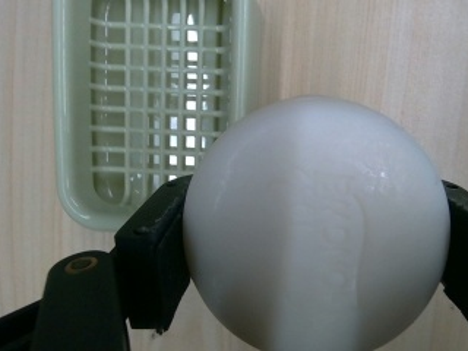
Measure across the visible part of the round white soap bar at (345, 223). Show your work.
True span ≈ 6.2 cm
Endpoints: (185, 223), (448, 223)
Span in pixels = 448 - 185 = 263 px
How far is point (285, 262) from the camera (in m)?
0.07
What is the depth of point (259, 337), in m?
0.07
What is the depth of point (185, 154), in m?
0.16
